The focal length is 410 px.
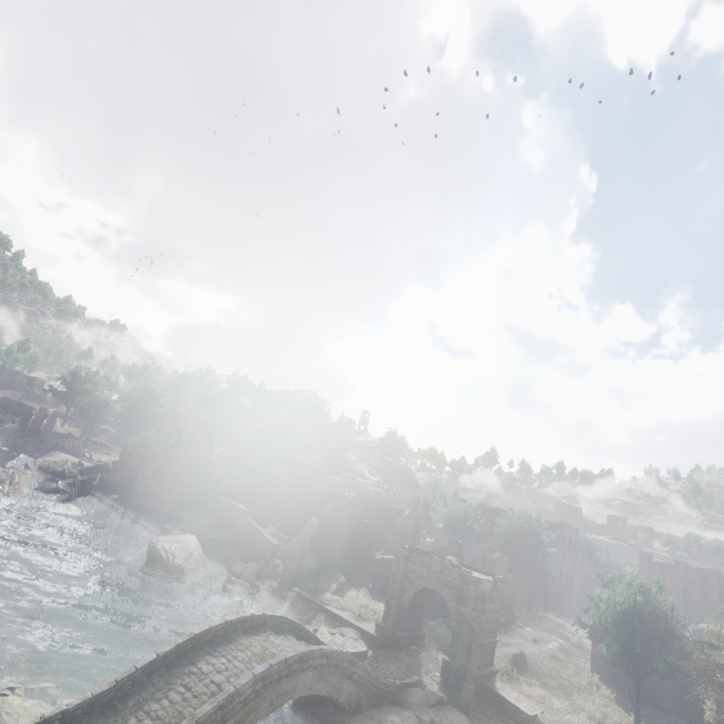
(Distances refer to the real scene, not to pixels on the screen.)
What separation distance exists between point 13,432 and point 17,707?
6944 centimetres

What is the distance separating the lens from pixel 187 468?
162ft

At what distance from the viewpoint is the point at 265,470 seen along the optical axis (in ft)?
219

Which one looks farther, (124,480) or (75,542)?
(124,480)

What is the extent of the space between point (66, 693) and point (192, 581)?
678 inches

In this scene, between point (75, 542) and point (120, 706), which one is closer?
point (120, 706)

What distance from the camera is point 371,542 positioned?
45.4m

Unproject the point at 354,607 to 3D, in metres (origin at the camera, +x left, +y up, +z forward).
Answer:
(0.56, -20.39, 34.17)

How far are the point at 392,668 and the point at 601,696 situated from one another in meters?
16.6

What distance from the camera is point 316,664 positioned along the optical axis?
17.3 meters

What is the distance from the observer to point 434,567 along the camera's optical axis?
2928 centimetres

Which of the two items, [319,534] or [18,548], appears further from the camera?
[319,534]

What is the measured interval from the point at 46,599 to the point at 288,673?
19446 millimetres

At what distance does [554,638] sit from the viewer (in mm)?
43695

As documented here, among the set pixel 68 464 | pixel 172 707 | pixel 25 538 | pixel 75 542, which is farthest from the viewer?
pixel 68 464

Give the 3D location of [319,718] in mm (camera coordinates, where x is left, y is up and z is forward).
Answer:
(1939, -16712, 19451)

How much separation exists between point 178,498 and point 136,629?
23482 mm

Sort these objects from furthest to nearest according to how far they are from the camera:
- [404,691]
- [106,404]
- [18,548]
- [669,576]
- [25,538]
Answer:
[106,404]
[669,576]
[25,538]
[18,548]
[404,691]

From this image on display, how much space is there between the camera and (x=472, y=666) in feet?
77.3

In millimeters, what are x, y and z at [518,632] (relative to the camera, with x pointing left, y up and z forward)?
(-16275, -28042, 42304)

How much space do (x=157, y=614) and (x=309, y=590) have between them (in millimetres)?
11950

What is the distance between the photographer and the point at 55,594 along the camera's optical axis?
27.3 metres

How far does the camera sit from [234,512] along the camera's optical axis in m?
45.6
